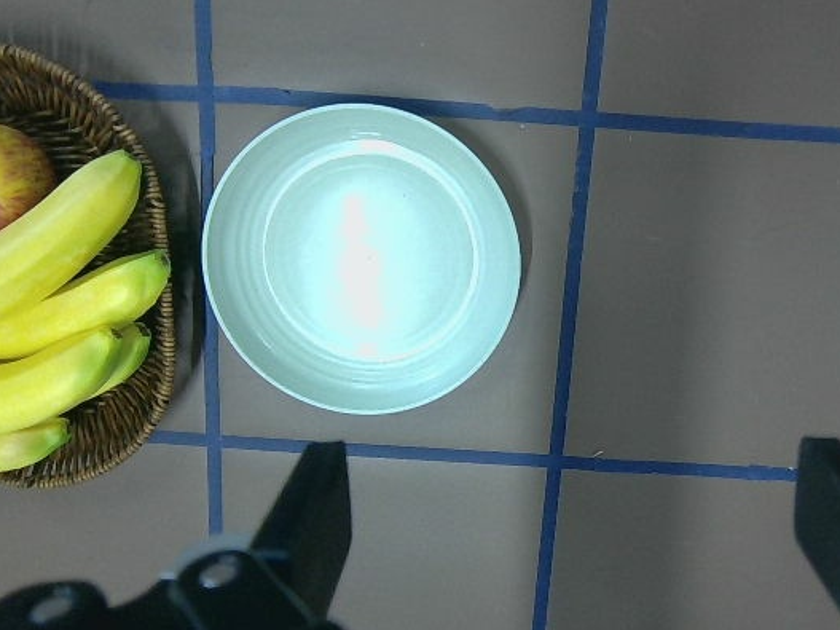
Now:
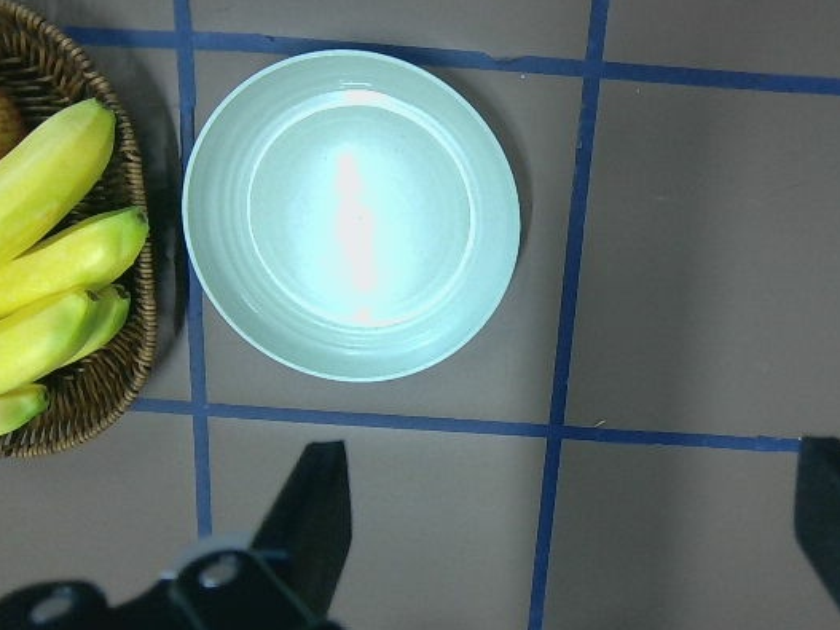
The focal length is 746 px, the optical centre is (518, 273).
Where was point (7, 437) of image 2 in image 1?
[29, 469]
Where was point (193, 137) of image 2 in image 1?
[213, 184]
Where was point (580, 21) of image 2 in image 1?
[576, 75]
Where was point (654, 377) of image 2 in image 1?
[649, 408]
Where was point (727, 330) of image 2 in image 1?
[718, 364]
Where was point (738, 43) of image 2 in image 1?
[724, 94]
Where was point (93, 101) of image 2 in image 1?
[121, 152]
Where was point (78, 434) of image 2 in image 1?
[98, 465]
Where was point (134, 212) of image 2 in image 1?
[157, 255]
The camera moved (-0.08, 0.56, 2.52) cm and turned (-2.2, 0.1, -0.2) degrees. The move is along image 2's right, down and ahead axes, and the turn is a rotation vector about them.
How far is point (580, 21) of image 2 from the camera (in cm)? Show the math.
In image 1: (576, 75)
Lens distortion: small
Without the rotation = (576, 75) rotated by (2.2, -0.1, 0.2) degrees = (576, 44)
Shift in y = 44 - 21 = 23 px
Pixels from centre = 44 - 273 = -229 px
Depth = (focal length · move down - pixels from centre · move ahead) / shift = (746 · 0.56 - (-229) · 2.52) / 23 = (417.76 - (-577.08)) / 23 = 994.84 / 23 = 43.3 cm
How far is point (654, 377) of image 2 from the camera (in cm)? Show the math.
In image 1: (649, 408)
Lens distortion: small
Without the rotation = (649, 408) rotated by (2.2, -0.1, 0.2) degrees = (646, 379)
Shift in x = 646 - 654 = -8 px, too small to triangulate
Depth by eye ≈ 49.4 cm
